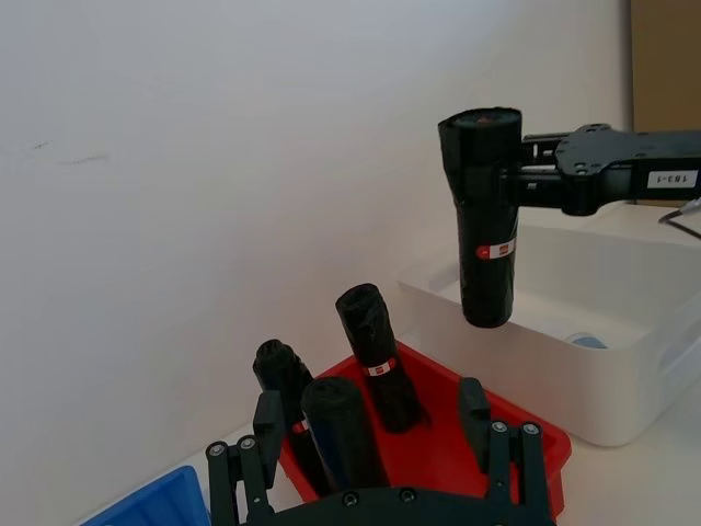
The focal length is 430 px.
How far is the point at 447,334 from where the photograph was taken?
484 mm

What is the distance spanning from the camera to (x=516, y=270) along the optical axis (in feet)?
2.00

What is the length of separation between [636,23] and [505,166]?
0.67m

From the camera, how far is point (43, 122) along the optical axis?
387 millimetres

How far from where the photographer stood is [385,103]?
1.817ft

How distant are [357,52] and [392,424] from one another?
0.43 metres

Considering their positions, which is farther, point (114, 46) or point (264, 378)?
point (114, 46)

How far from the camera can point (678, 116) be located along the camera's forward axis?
0.70 meters

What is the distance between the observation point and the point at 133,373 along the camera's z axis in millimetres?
461

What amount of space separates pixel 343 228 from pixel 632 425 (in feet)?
1.19

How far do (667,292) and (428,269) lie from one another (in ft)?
0.87

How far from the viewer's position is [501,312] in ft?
1.08

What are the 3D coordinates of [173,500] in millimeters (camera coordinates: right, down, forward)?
(-162, 220, 387)

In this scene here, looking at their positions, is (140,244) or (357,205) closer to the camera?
(140,244)

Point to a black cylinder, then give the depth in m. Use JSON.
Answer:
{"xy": [341, 433], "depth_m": 0.273}

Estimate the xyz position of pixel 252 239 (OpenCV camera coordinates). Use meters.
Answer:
(-0.116, -0.020, 0.500)

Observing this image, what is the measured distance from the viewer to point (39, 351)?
0.41 metres

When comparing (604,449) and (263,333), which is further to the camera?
(263,333)
